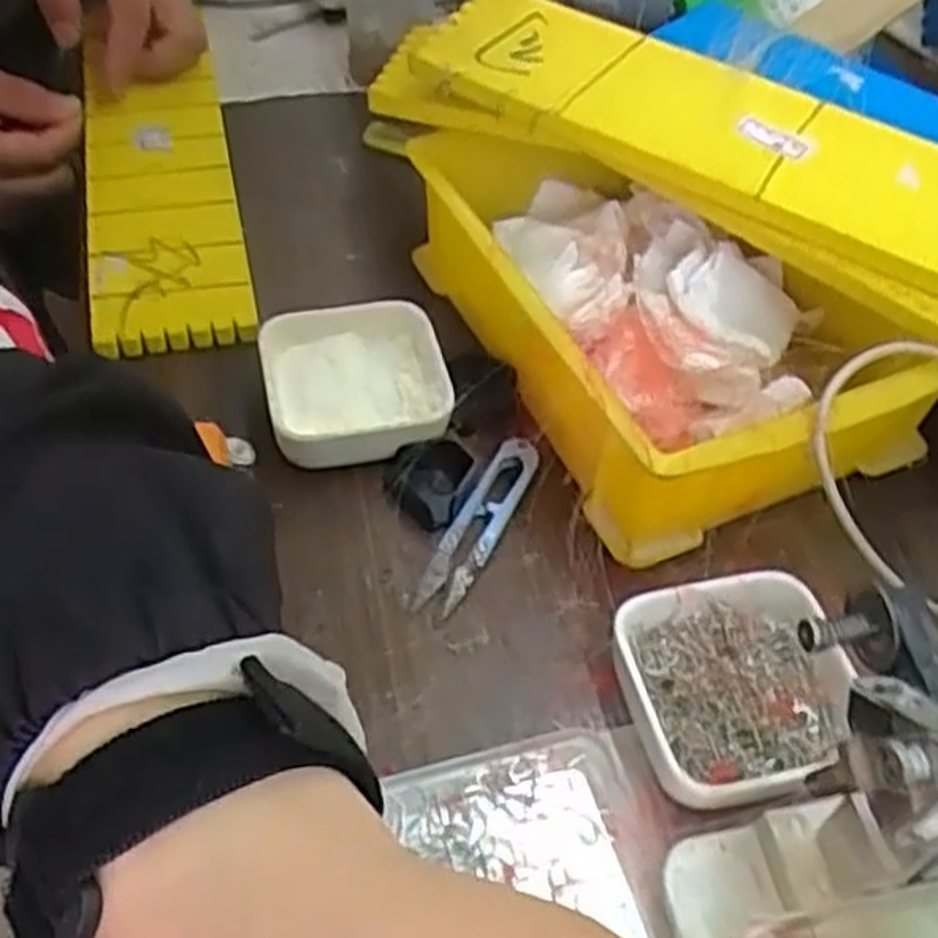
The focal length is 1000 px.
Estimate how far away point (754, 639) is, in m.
0.364
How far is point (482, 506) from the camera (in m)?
0.434
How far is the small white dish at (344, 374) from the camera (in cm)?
47.4
